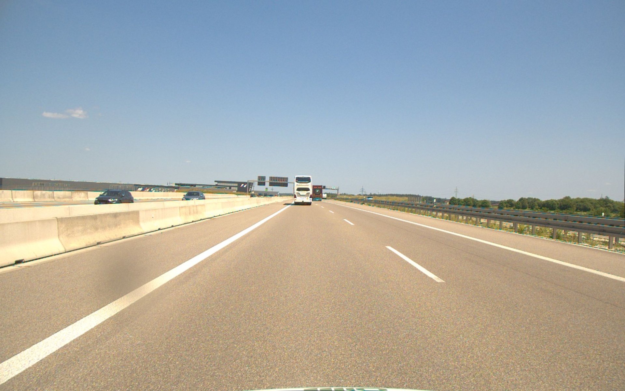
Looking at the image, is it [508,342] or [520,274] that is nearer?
[508,342]

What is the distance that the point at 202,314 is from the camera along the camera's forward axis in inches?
261

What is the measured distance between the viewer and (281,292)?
8276 mm

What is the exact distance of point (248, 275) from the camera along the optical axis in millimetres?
9707

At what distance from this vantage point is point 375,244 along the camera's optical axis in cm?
1628

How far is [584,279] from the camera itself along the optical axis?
32.8 ft

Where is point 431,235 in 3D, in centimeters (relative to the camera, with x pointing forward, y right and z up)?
(2050, 445, -159)

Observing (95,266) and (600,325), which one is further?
(95,266)

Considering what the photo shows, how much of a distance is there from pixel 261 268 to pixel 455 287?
3921mm

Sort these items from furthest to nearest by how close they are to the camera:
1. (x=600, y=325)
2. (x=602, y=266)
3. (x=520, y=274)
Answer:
(x=602, y=266), (x=520, y=274), (x=600, y=325)

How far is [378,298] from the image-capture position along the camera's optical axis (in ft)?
25.5

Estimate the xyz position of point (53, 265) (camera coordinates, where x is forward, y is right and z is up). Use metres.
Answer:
(10.75, -5.40, -1.42)

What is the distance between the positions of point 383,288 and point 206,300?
9.43 feet

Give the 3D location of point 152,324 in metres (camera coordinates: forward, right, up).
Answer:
(6.11, -1.92, -1.46)

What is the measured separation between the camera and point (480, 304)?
7.45 metres

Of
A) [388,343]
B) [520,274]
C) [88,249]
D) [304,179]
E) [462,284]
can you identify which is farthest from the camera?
[304,179]

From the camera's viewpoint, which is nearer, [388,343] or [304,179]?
[388,343]

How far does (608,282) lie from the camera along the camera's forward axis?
9.74m

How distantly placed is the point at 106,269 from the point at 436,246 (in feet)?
31.2

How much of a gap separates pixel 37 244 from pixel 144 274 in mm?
3548

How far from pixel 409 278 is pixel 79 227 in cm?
897

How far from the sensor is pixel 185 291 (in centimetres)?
813

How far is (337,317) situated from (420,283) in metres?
3.03
